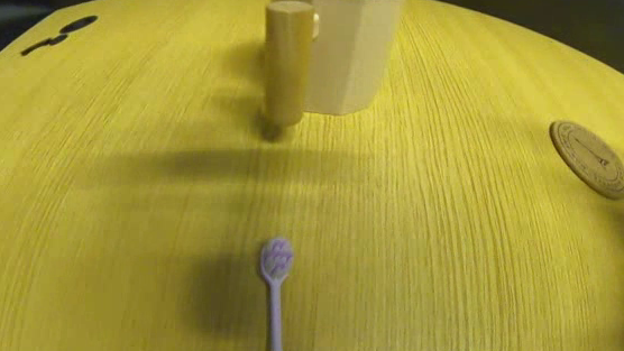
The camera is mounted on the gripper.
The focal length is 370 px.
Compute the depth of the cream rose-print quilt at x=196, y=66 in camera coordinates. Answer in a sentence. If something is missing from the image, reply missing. missing
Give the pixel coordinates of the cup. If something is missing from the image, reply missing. x=350, y=36
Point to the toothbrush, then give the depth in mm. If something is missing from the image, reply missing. x=276, y=333, 135 millimeters
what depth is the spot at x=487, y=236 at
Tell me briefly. Close to 185 millimeters.
